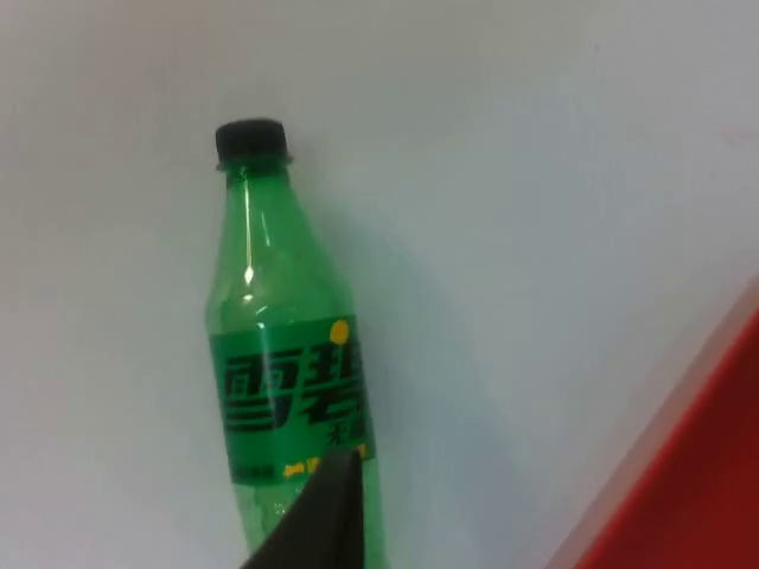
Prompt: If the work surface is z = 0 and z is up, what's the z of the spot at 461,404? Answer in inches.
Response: 0.0 in

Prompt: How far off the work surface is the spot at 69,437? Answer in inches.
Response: 0.0 in

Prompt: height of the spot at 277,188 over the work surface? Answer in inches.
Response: 1.5 in

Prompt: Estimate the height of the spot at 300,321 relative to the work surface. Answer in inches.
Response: 2.2 in

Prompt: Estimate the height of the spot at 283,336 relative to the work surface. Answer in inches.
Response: 2.2 in

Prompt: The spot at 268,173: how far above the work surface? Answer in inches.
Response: 1.6 in

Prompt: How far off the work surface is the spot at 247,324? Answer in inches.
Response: 2.0 in

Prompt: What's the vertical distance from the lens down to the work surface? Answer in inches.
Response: 13.1 in

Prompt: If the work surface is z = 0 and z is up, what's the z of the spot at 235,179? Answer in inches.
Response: 1.5 in

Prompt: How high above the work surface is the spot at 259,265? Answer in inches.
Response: 1.8 in

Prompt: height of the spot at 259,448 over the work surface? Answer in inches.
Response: 2.0 in

